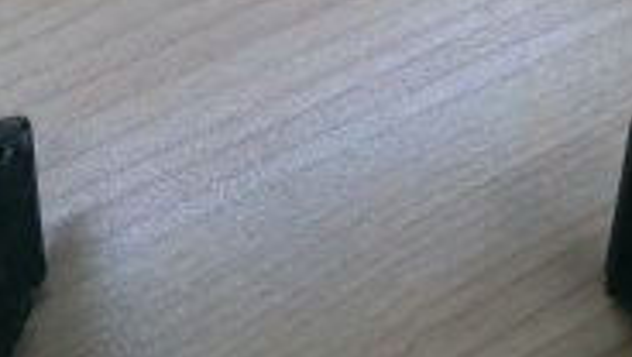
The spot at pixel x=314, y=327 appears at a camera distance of 0.103 m.
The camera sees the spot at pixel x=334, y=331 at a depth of 0.103 m.
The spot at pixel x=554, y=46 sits 0.124 m from the camera.
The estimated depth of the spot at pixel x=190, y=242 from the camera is 0.107 m.
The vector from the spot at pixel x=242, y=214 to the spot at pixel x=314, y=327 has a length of 0.019 m.
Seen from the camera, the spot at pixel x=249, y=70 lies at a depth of 0.118 m.
